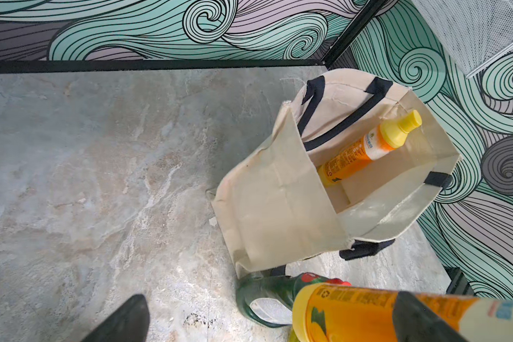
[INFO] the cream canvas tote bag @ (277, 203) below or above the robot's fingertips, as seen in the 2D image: Above
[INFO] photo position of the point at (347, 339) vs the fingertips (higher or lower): Lower
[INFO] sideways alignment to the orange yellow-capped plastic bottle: Right: 7.4 in
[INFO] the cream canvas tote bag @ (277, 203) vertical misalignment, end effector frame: Down: 3.2 in
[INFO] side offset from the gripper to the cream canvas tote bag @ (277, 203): Right: 0.3 in
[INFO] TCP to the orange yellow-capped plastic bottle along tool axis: 14.9 in
